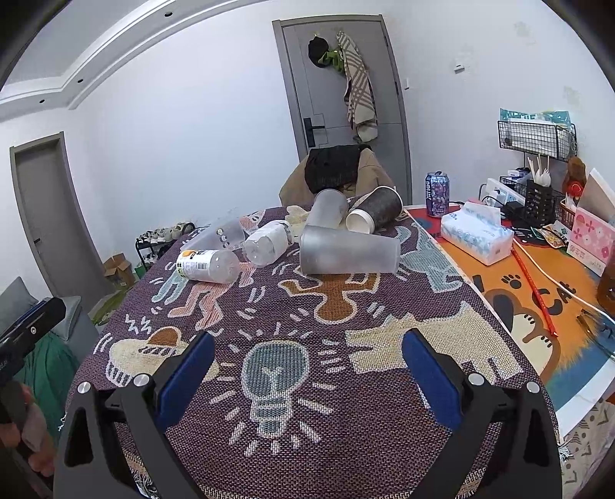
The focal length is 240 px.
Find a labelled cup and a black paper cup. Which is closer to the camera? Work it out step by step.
Labelled cup: at (207, 264), depth ≈ 39.7 cm
Black paper cup: at (374, 209), depth ≈ 47.8 cm
Comparison: 39.7 < 47.8
Answer: labelled cup
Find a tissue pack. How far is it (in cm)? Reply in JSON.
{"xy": [477, 238], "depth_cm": 33.9}
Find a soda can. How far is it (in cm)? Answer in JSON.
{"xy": [436, 192], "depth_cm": 50.5}
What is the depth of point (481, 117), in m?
0.69
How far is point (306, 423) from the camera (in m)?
0.18
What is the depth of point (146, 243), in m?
1.80
